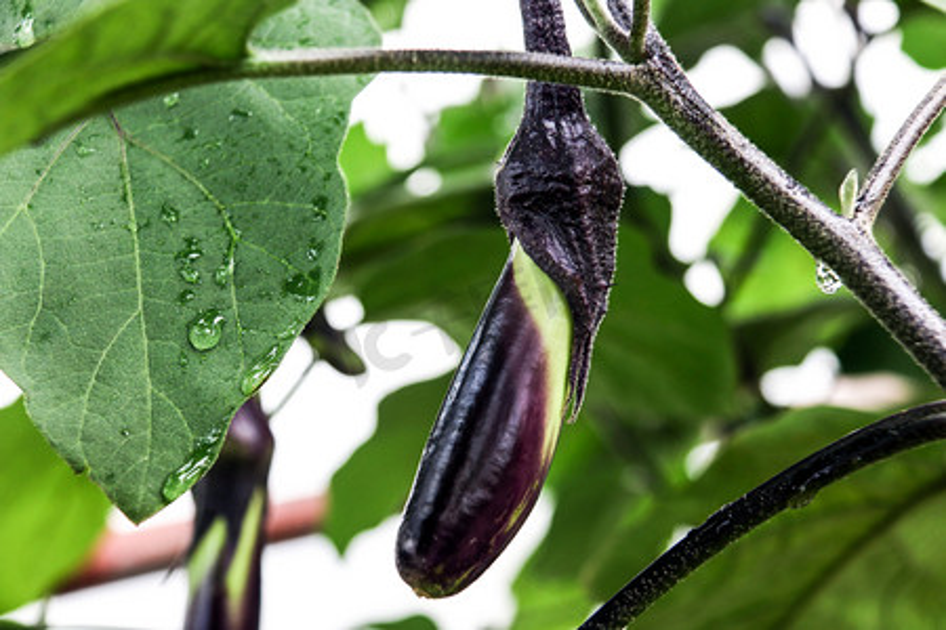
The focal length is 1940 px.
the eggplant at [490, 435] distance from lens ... 53 cm.
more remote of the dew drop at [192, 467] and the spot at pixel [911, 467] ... The spot at pixel [911, 467].
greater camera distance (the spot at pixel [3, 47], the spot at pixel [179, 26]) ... The spot at pixel [3, 47].
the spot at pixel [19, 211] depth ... 59 cm.
